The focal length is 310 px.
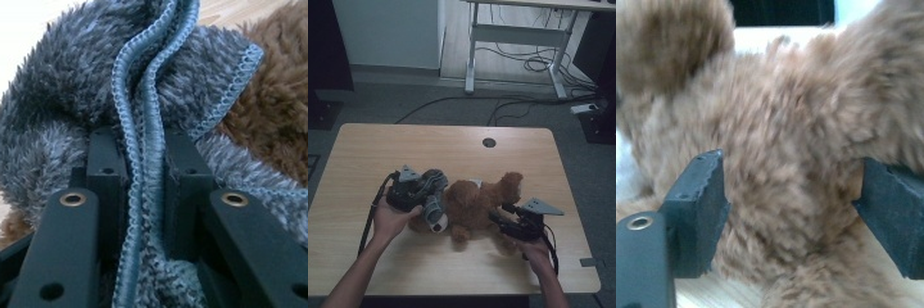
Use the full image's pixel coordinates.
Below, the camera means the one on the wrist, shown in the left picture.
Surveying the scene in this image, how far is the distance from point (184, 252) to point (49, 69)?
0.249 ft

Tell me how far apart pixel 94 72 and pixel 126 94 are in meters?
0.01

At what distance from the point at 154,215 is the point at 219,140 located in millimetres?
45

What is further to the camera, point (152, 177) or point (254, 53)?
point (254, 53)

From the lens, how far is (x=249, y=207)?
0.08 metres

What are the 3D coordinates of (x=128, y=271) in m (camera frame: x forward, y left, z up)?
(0.085, 0.007, -0.032)

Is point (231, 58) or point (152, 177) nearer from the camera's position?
point (152, 177)

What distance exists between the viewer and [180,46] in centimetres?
11.2

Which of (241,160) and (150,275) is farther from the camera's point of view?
(241,160)

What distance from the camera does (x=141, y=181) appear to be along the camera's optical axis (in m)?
0.09

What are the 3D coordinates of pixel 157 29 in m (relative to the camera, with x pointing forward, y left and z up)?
(0.105, -0.001, 0.041)

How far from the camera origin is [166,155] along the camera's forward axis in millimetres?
95

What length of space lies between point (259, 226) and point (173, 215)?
24mm

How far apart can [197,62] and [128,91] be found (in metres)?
0.03

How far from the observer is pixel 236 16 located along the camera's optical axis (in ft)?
1.32

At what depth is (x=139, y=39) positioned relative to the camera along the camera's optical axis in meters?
0.10

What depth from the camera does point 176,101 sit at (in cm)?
11.3

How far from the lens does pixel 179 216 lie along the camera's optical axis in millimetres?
85

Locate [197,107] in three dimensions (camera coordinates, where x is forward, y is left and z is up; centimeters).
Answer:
(11.5, -1.5, 1.7)

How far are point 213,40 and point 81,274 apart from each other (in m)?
0.10

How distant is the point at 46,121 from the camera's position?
0.383 feet
